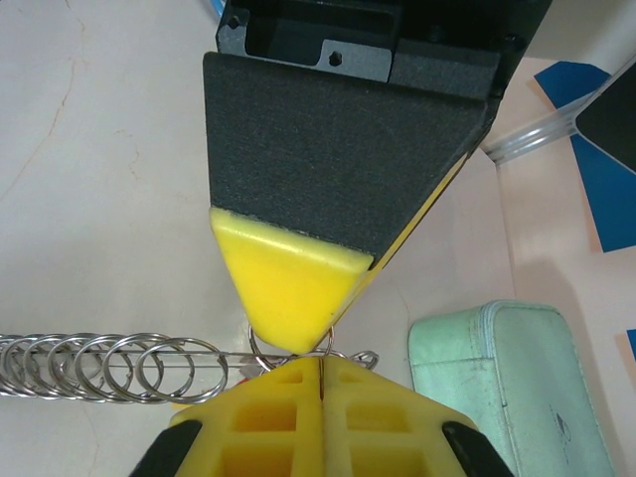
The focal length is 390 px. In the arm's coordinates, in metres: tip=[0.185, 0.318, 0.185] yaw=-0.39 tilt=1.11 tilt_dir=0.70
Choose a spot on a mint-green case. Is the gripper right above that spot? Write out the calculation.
Mint-green case: at (498, 362)
Where the gripper would land: (101, 399)
Error right in the image: about 0.286 m
Error up in the image: about 0.040 m
Image right, in the arm's axes = (cos(yaw), sin(yaw)) = (cos(-0.39), sin(-0.39)) = (0.925, -0.380)
Image up, in the arm's axes = (-sin(yaw), cos(yaw)) = (0.380, 0.925)
Move = error right * image right + error up * image up = 0.286 * (0.925, -0.380) + 0.040 * (0.380, 0.925) = (0.280, -0.072) m
Target = tip + move = (0.185, 0.318) + (0.280, -0.072) = (0.465, 0.246) m
Distance to move = sqrt(0.280^2 + (-0.072)^2) = 0.289 m
Lined up (within 0.02 m)? 0.289 >= 0.02, so no
